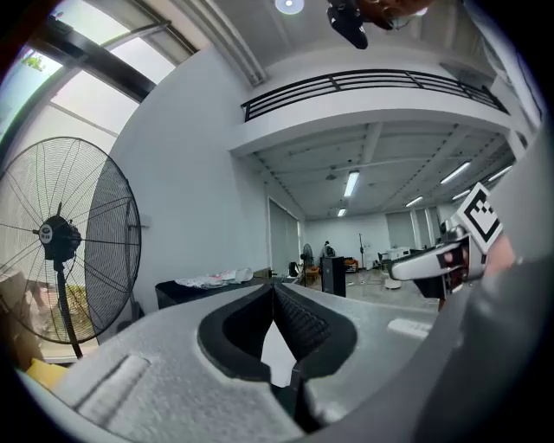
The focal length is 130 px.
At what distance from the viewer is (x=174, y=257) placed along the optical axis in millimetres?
856

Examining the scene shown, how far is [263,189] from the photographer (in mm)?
2583

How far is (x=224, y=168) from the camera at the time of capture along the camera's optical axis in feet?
5.073

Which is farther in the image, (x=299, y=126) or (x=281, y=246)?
(x=281, y=246)

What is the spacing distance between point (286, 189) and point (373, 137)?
2.324 meters

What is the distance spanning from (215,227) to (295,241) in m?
4.089

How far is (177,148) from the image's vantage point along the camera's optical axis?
3.078ft

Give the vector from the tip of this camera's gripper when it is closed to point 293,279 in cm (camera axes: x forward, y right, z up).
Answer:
(189.6, 30.4, -94.5)

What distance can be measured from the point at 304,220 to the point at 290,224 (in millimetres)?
1154

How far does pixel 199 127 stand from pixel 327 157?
2.087m

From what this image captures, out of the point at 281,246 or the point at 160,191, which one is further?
the point at 281,246

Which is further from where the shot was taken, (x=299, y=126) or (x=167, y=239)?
(x=299, y=126)

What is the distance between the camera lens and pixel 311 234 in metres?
5.476

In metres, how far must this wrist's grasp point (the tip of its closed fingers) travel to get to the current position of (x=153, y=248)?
1.058

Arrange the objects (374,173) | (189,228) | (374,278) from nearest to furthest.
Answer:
(189,228) < (374,173) < (374,278)

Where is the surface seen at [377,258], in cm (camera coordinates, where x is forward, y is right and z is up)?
(460.9, 444.5, -169.1)

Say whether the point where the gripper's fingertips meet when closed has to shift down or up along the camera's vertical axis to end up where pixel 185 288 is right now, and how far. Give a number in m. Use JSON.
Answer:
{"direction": "down", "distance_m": 0.292}

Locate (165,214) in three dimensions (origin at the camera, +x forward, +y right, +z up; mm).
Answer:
(839, -831, 36)

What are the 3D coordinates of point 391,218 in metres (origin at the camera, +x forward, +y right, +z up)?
(4.788, 5.379, 0.019)

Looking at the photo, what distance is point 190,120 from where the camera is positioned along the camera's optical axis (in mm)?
1058

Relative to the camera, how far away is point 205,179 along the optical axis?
1.249 metres

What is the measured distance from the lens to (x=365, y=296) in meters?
2.517

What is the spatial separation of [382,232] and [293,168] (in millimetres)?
5123

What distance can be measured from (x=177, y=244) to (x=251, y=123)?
179.3 centimetres

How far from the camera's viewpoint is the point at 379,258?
168.71 inches

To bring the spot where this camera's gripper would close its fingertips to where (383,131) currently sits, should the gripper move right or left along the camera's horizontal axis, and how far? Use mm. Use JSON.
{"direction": "right", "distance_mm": 1703}

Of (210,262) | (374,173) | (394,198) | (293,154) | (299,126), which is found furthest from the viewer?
(394,198)
